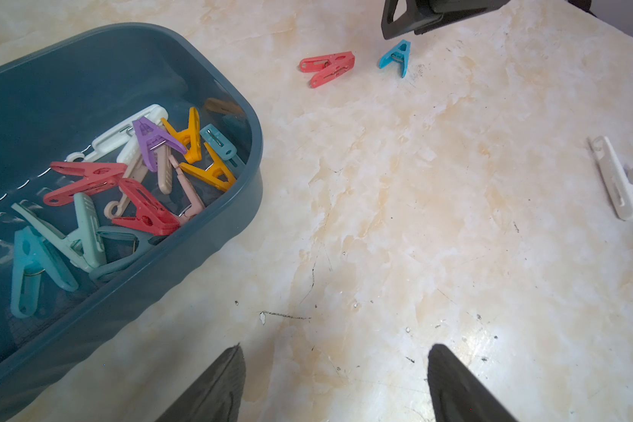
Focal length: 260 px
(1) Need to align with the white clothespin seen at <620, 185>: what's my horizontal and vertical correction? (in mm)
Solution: right 259 millimeters; up 11 millimeters
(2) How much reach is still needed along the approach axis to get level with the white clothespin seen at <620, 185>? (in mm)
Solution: 153 millimeters
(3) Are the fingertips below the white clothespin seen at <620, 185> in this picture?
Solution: yes
